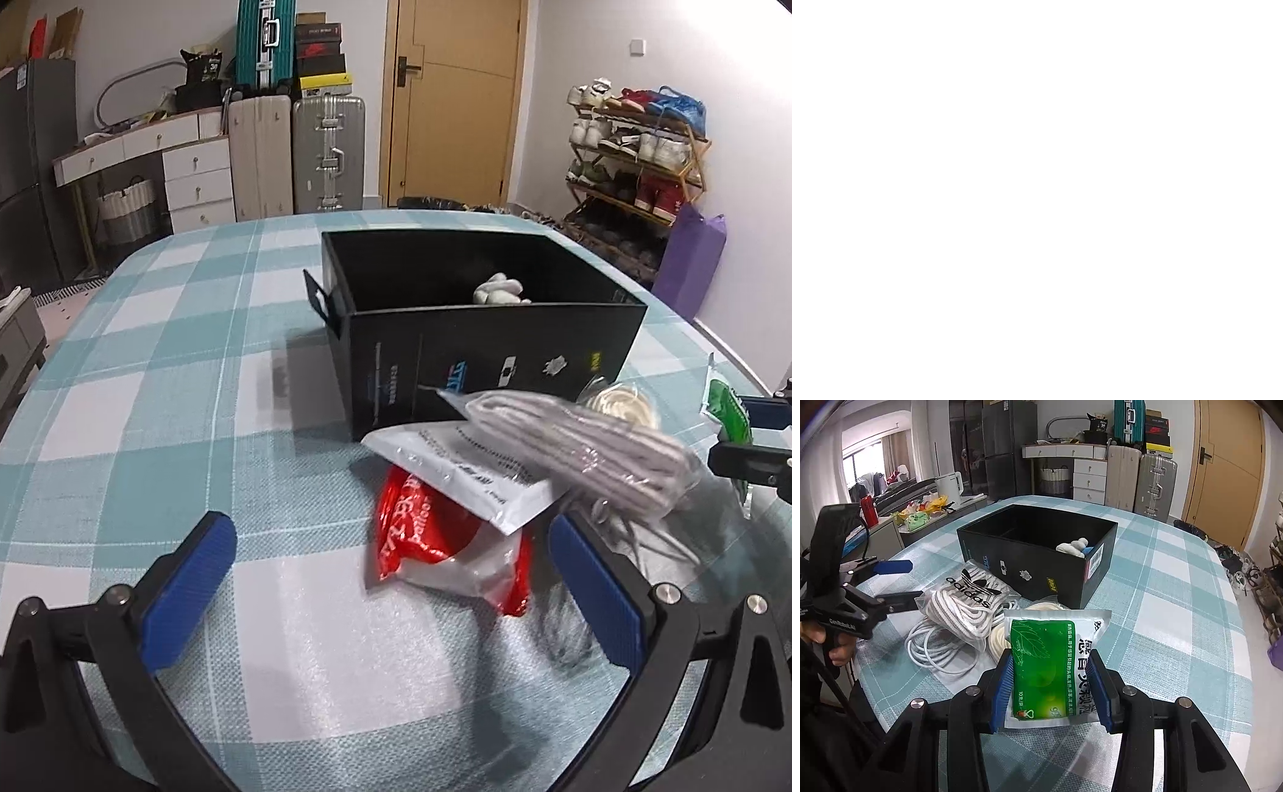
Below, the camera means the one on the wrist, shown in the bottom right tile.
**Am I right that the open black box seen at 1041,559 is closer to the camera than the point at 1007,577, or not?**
Yes

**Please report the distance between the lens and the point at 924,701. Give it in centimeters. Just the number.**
6.4

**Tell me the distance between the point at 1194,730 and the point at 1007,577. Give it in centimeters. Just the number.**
22.1

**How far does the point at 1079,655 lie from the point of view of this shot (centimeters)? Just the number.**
10.7

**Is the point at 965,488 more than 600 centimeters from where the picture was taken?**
No

